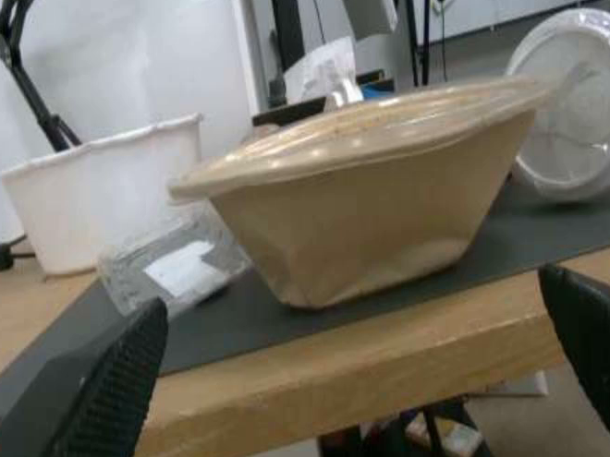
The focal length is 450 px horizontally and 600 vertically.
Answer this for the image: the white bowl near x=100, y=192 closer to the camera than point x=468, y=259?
Nope
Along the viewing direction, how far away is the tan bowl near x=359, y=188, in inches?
7.6in
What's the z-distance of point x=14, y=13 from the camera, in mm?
646mm
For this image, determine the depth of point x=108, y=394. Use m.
0.090m
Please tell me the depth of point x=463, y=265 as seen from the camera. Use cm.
23.7cm
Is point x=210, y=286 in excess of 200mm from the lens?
Yep
